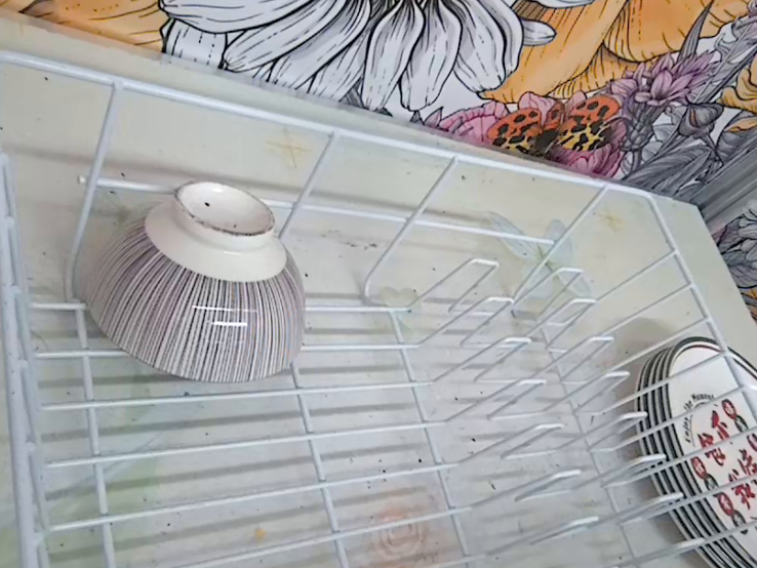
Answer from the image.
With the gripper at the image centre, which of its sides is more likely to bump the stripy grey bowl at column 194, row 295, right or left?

left

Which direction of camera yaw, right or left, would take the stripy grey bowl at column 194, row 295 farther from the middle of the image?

right

